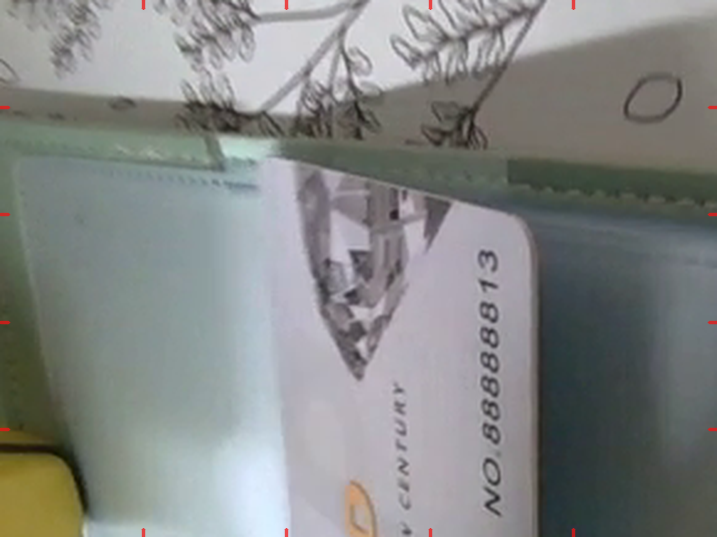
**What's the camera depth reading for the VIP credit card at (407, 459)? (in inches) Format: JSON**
{"estimate_in": 4.0}

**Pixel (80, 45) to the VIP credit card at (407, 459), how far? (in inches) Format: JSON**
{"estimate_in": 3.3}

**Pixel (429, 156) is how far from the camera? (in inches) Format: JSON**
{"estimate_in": 4.4}

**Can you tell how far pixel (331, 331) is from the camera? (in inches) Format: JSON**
{"estimate_in": 4.3}

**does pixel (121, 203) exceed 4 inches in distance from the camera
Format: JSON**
{"estimate": true}

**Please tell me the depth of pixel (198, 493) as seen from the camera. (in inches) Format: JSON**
{"estimate_in": 5.7}

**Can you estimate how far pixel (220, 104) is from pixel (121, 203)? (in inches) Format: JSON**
{"estimate_in": 0.9}

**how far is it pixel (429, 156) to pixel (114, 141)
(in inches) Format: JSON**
{"estimate_in": 2.2}

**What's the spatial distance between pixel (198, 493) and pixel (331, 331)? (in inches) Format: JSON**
{"estimate_in": 1.9}

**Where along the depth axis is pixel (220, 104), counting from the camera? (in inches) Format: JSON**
{"estimate_in": 5.2}

